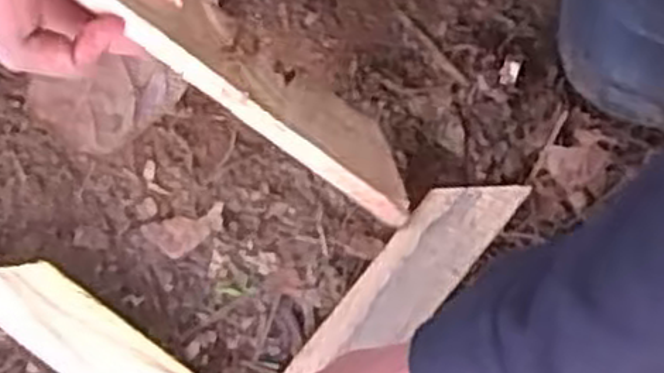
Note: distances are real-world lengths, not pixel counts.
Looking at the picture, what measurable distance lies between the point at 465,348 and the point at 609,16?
18.5 centimetres

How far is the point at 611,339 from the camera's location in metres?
0.27

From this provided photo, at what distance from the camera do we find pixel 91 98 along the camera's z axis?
455 mm

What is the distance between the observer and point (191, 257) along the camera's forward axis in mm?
442

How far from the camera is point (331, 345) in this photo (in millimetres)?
418

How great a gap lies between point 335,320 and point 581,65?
0.15 m

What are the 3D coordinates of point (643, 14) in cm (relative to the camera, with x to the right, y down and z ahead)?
(12.5, -6.9, 41.0)

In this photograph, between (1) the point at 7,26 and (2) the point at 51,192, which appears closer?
(1) the point at 7,26

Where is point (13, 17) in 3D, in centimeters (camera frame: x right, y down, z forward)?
(-11.2, -6.0, 36.5)

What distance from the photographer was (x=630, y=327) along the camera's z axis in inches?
10.58

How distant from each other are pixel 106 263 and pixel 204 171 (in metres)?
0.06

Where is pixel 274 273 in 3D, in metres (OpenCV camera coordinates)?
(-0.024, 0.037, 0.436)

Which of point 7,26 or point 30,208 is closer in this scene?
point 7,26

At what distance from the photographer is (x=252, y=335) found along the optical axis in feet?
1.42

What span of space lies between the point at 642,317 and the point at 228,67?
19.7 cm

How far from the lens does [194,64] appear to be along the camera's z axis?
1.290 feet

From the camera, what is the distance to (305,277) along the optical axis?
43.6 centimetres

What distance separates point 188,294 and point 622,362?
21.7 cm

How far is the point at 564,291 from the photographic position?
28.4 cm

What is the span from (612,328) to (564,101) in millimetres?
193

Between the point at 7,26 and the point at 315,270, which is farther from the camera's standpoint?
the point at 315,270
